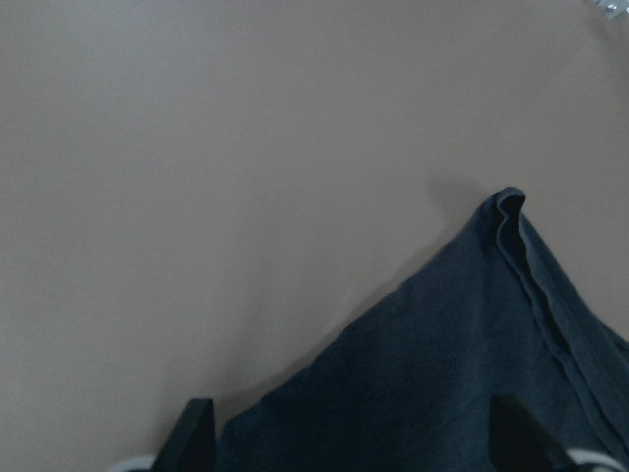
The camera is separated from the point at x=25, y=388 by 195 millimetres.
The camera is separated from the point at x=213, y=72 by 275 millimetres.
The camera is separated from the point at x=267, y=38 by 296 millimetres.
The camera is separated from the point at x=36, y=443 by 189 millimetres.
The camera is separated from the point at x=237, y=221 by 252 millimetres.
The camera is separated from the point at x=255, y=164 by 265 millimetres.
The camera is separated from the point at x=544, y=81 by 387 millimetres.
